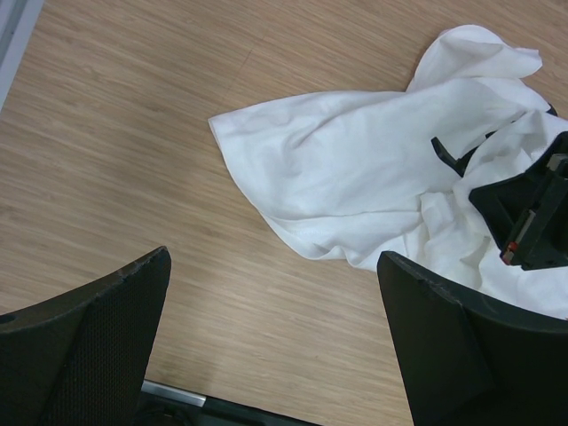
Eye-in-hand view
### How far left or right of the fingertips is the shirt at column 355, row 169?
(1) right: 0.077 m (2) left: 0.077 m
1

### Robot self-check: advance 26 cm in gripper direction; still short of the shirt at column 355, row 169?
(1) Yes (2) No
2

